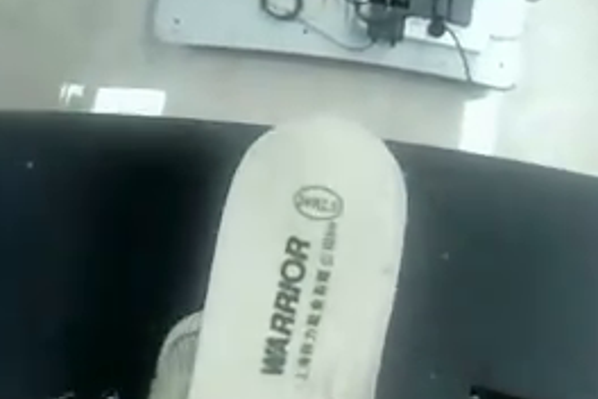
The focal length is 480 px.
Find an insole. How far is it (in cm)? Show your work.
Pixel: (313, 221)
Opposite edges: (193, 367), (373, 392)
Span in pixels = sqrt((373 - 193)^2 + (392 - 367)^2) = 182 px
Physical span: about 6.8 cm
Distance = focal length * physical span / span in pixels = 480 * 6.8 / 182 = 17.9 cm
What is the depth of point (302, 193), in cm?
16.8
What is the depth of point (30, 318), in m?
0.340
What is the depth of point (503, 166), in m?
0.304
